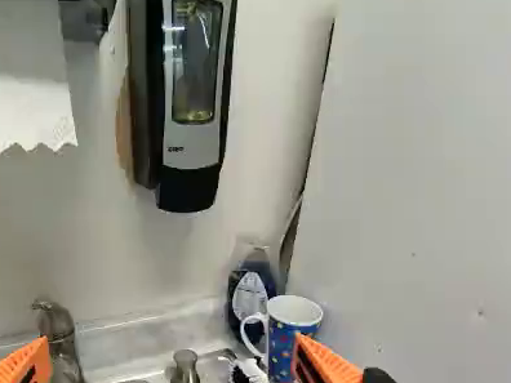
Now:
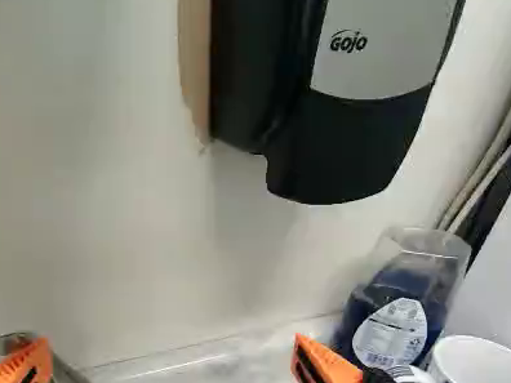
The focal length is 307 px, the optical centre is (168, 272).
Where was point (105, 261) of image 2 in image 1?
[78, 248]
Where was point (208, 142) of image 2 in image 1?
[134, 186]
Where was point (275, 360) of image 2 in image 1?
[186, 321]
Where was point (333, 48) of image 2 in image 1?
[169, 150]
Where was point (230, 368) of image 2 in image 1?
[157, 326]
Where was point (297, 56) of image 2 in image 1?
[157, 153]
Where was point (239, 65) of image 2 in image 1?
[141, 152]
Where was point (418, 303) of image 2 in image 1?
[256, 274]
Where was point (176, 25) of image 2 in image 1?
[114, 132]
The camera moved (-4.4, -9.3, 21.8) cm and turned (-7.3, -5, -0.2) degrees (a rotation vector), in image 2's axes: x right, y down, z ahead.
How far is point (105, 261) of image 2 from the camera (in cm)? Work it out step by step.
Match in image 1: (78, 248)
Lens distortion: small
Without the rotation = (78, 248) rotated by (7.3, 5, 0.2) degrees = (105, 209)
Disparity in y = 209 − 261 = -52 px
Pixels from centre = 209 − 272 = -63 px
Depth = (focal length × move down − pixels from centre × move ahead) ÷ disparity = (307 × (-9.3) − (-63) × 21.8) ÷ (-52) = (-2855.1 − (-1373.4)) ÷ (-52) = -1481.7 ÷ (-52) = 28.5 cm
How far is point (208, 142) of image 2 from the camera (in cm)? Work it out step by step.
Match in image 1: (134, 186)
Lens distortion: small
Without the rotation = (134, 186) rotated by (7.3, 5, 0.2) degrees = (160, 143)
Disparity in x = 160 − 208 = -48 px
Pixels from centre = 160 − 168 = -8 px
Depth = (focal length × move right − pixels from centre × move ahead) ÷ disparity = (307 × (-4.4) − (-8) × 21.8) ÷ (-48) = (-1350.8 − (-174.4)) ÷ (-48) = -1176.4 ÷ (-48) = 24.5 cm
